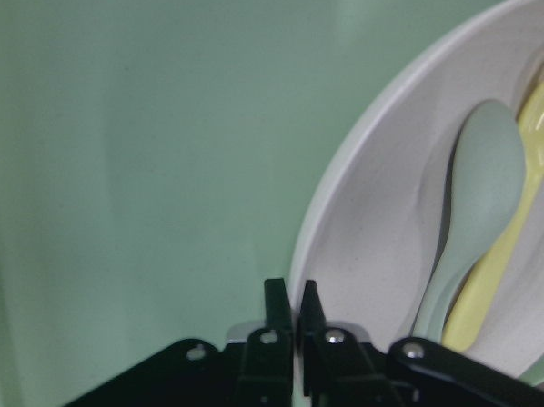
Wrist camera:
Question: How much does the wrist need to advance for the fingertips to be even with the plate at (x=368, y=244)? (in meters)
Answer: 0.017

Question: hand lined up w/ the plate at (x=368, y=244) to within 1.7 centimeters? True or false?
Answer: false

